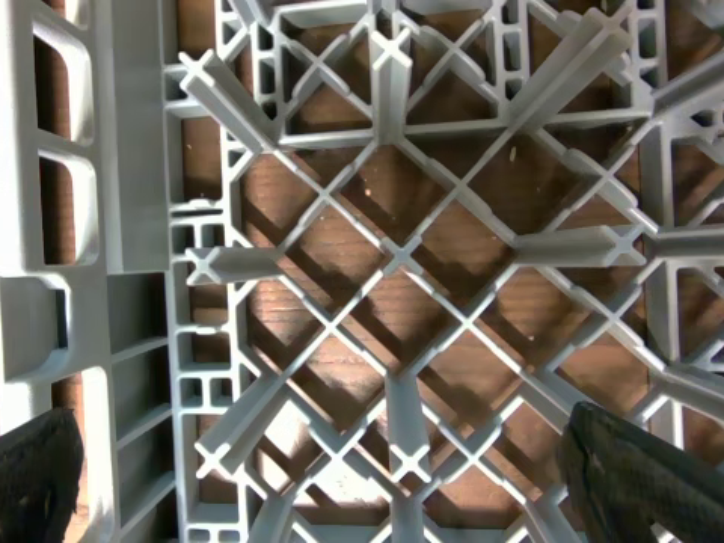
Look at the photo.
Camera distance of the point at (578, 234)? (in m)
0.141 m.

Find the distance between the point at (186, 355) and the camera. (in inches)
Its depth is about 8.4 in.

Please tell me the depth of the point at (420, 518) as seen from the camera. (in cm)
19.6 cm, roughly.

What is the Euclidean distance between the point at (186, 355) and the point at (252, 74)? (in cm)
My estimate is 12.9 cm.

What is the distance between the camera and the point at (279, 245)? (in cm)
It's 20.4 cm away.

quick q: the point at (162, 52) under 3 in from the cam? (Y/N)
N

